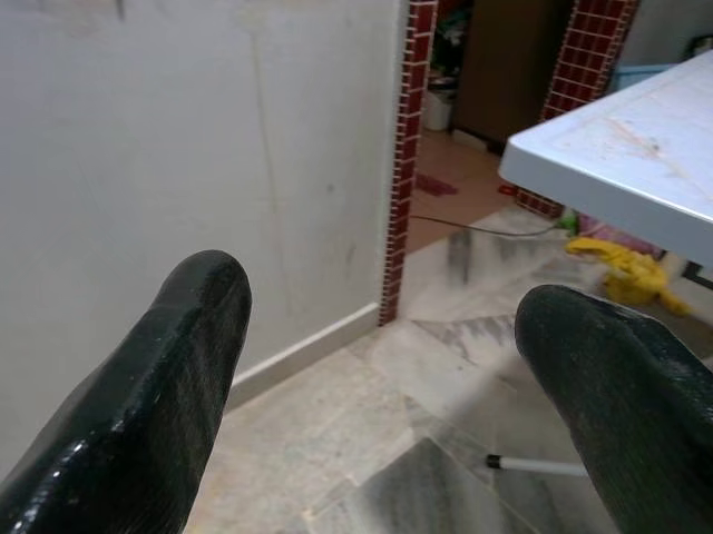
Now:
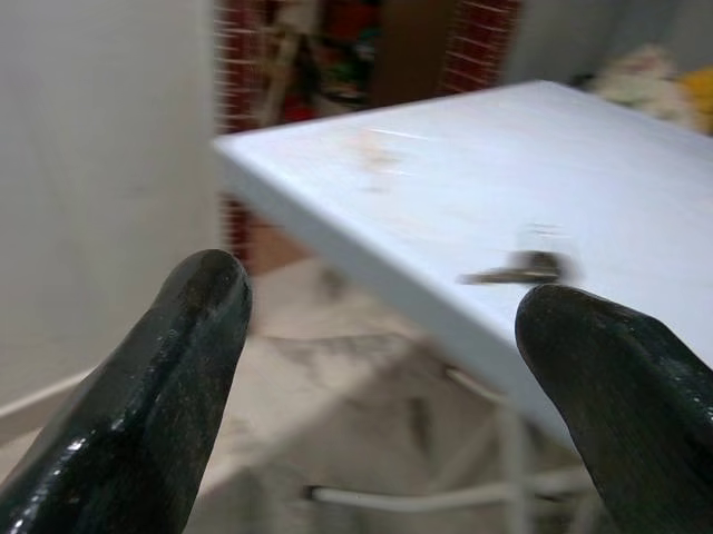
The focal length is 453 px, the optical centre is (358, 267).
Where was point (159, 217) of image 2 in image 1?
[340, 211]
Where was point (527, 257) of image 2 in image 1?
out of view
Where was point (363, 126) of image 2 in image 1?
[606, 116]
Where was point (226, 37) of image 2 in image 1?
[406, 39]
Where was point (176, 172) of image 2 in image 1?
[356, 169]
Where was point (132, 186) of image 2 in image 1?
[322, 184]
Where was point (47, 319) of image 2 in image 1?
[252, 308]
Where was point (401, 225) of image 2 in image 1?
out of view
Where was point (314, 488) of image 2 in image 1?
[497, 457]
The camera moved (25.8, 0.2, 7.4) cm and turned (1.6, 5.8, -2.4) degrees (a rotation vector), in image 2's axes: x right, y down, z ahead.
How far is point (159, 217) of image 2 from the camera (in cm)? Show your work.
Same point in image 1: (340, 211)
Lens distortion: small
With the camera's turn undone = (340, 211) rotated by (-1.6, -5.8, 2.4) degrees = (296, 222)
Shift in x = 296 - 159 = 137 px
Pixels from centre = 296 - 358 = -62 px
Depth = (focal length · move right - pixels from centre · move ahead) / shift = (453 · 25.8 - (-62) · 7.4) / 137 = (11687.4 - (-458.8)) / 137 = 12146.2 / 137 = 88.7 cm
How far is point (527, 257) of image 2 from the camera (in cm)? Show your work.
Same point in image 1: out of view, so can't triangulate
Depth by eye ≈ 33.4 cm
